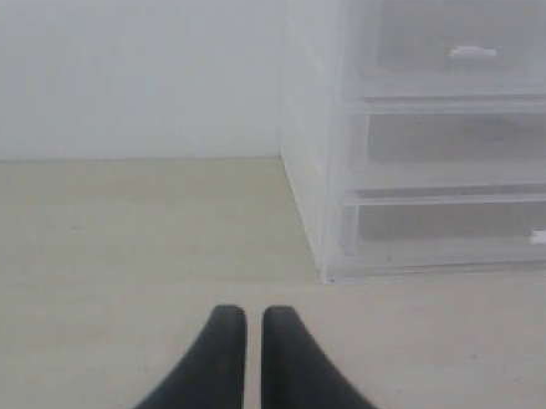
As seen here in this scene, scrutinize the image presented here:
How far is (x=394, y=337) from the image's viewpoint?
16.85 inches

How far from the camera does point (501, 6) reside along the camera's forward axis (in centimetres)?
40.5

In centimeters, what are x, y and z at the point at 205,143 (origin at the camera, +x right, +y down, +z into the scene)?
(-7.4, -6.7, 67.5)

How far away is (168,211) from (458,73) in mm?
287

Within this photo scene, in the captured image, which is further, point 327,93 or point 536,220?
point 536,220

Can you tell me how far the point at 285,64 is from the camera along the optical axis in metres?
0.63

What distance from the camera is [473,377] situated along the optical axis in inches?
15.58

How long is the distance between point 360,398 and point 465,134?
402mm

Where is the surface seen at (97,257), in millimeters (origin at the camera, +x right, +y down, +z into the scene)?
(-145, 44, 504)

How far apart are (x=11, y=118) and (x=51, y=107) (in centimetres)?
4.3

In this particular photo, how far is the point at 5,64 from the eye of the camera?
0.60 meters

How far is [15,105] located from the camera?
0.63 meters

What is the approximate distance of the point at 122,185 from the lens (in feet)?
2.04

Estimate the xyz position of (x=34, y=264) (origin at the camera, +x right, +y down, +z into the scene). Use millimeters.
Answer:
(-192, 48, 492)

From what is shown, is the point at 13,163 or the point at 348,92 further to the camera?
the point at 13,163

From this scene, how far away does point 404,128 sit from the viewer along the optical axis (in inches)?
17.60

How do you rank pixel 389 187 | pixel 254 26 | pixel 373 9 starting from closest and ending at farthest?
pixel 373 9, pixel 389 187, pixel 254 26

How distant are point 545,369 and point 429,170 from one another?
0.16 meters

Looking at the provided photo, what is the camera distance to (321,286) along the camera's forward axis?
47.8 centimetres

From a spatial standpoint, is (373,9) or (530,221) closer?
(373,9)

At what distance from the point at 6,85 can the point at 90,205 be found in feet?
0.51

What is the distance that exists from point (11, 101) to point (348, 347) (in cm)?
43.0

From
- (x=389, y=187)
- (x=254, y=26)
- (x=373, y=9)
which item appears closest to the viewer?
(x=373, y=9)
